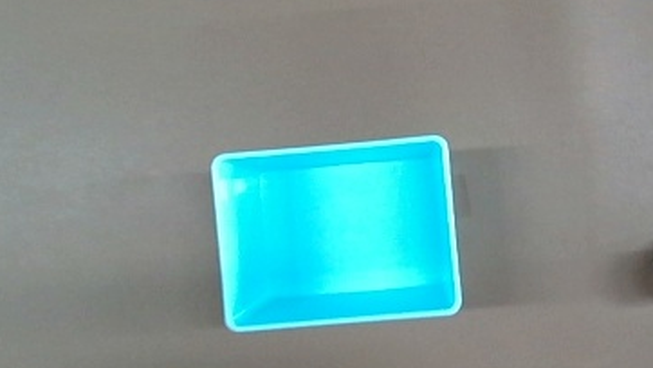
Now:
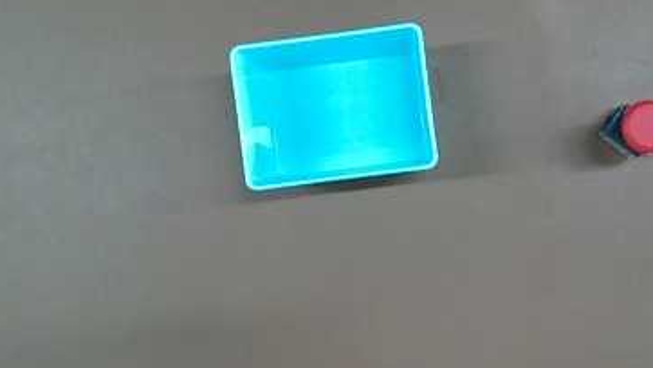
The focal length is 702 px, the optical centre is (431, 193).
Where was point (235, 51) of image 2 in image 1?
[220, 160]
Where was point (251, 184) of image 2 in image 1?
[232, 324]
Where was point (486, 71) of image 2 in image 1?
[520, 181]
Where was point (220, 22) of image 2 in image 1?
[206, 111]
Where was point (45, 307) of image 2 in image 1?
out of view
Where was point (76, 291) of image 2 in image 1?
out of view
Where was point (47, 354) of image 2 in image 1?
out of view
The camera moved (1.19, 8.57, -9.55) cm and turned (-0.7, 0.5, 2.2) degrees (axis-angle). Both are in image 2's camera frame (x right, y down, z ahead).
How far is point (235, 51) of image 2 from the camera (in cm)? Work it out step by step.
Match in image 1: (220, 160)
Lens distortion: small
With the camera's turn undone = (220, 160) rotated by (0.7, -0.5, -2.2) degrees = (212, 160)
Disparity in y = 160 - 51 = 109 px
Pixels from centre = 160 - 193 = -33 px
Depth = (focal length × move down - pixels from centre × move ahead) / disparity = (702 × 8.57 - (-33) × (-9.55)) / 109 = (6016.14 - 315.15) / 109 = 5700.99 / 109 = 52.3 cm
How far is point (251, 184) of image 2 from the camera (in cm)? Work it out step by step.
Match in image 1: (232, 324)
Lens distortion: small
With the camera's turn undone = (232, 324) rotated by (0.7, -0.5, -2.2) degrees = (231, 323)
Disparity in y = 323 - 184 = 139 px
Pixels from centre = 323 - 193 = 130 px
Depth = (focal length × move down - pixels from centre × move ahead) / disparity = (702 × 8.57 - 130 × (-9.55)) / 139 = (6016.14 - (-1241.5)) / 139 = 7257.64 / 139 = 52.2 cm
